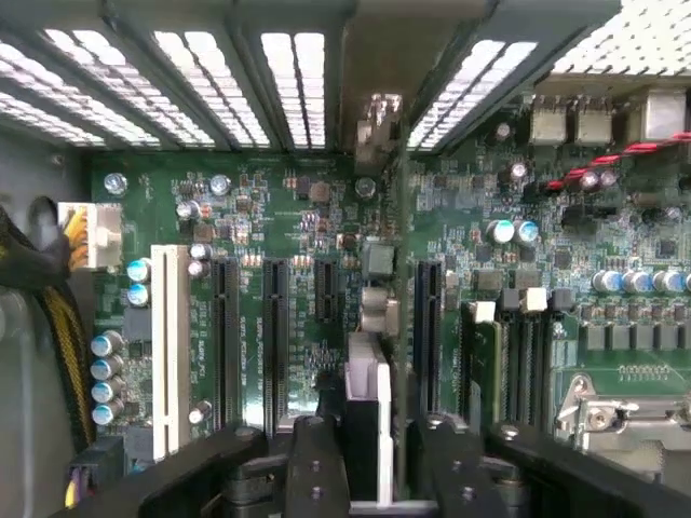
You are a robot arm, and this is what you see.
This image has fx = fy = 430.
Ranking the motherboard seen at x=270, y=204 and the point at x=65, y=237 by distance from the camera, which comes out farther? The motherboard seen at x=270, y=204.
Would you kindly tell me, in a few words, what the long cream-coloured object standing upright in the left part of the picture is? A white expansion slot
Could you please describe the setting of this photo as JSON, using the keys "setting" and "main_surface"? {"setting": "inside an open computer case", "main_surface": "green circuit board"}
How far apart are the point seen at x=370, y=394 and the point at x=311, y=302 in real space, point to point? Approx. 6.6 cm.
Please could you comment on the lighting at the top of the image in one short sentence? Bright light shines through the openings at the top, making them look overexposed.
